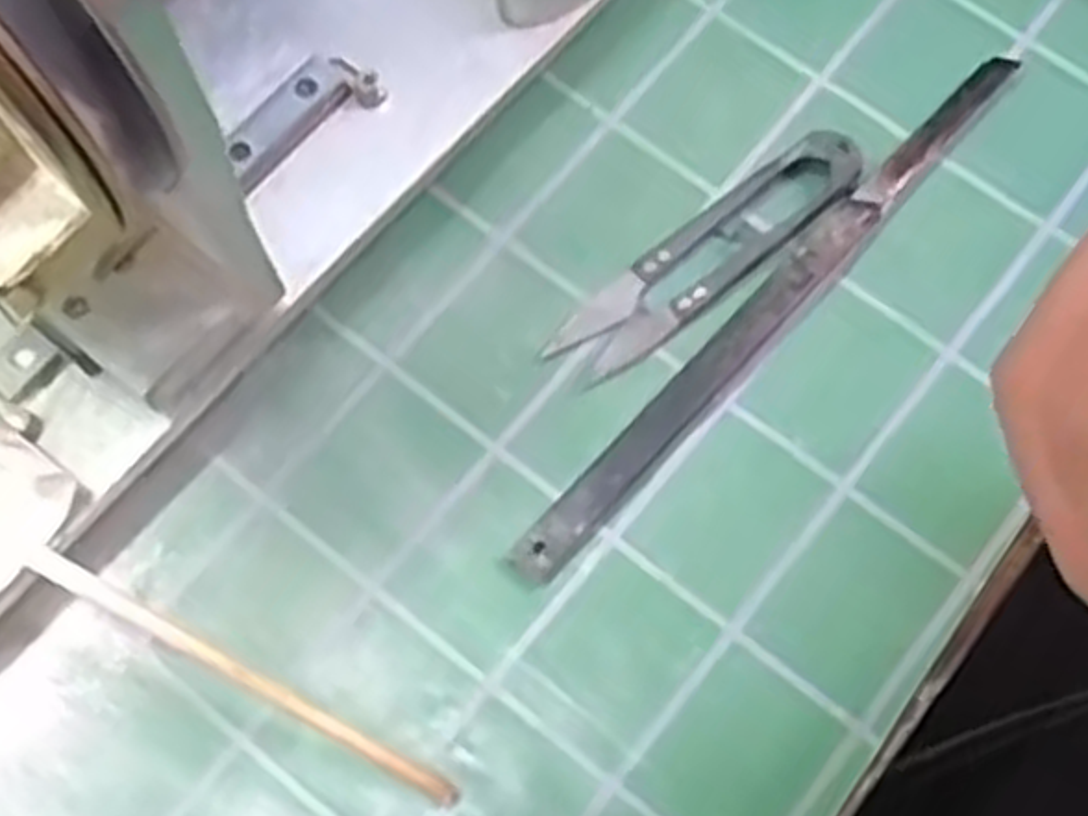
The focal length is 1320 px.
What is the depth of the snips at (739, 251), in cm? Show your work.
Edges: (551, 358), (832, 131)
Actual size ≈ 9.7 cm
Apparent size = √((832 − 551)² + (358 − 131)²) = 361 px
Depth = focal length × actual size / apparent size = 1320 × 9.7 / 361 = 35.5 cm
